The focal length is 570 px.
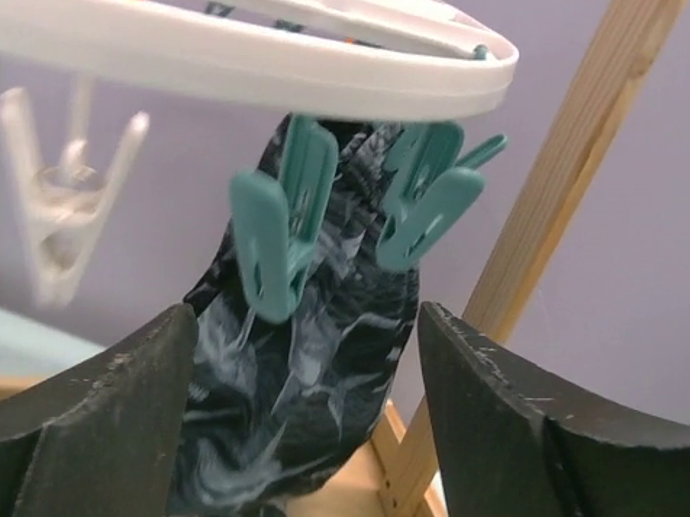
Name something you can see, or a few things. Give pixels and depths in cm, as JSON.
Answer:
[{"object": "white clip", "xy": [68, 210], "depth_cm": 12.9}, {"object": "wooden post", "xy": [582, 177], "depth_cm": 37.0}, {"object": "dark patterned cloth", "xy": [292, 393], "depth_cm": 32.2}]

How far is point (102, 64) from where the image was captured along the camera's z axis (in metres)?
0.103

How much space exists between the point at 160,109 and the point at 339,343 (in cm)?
39.7

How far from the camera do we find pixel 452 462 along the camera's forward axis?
0.385 ft

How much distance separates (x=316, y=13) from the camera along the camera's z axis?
20.7 centimetres

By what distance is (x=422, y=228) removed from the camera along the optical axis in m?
0.193

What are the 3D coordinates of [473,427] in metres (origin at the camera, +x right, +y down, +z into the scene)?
(0.023, 0.030, 0.103)

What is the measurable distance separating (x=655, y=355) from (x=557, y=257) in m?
0.157

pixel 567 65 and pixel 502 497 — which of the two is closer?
pixel 502 497

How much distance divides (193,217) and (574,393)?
58.1 cm

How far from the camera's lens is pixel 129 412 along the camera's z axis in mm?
95

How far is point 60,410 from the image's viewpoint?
0.077m

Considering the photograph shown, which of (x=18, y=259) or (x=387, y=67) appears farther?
(x=18, y=259)

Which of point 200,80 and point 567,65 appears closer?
point 200,80

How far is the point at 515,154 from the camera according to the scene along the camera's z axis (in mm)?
555

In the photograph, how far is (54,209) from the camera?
0.127 metres

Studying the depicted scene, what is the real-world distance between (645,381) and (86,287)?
2.153 ft

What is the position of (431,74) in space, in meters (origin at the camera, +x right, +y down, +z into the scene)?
(0.021, -0.045, 0.137)
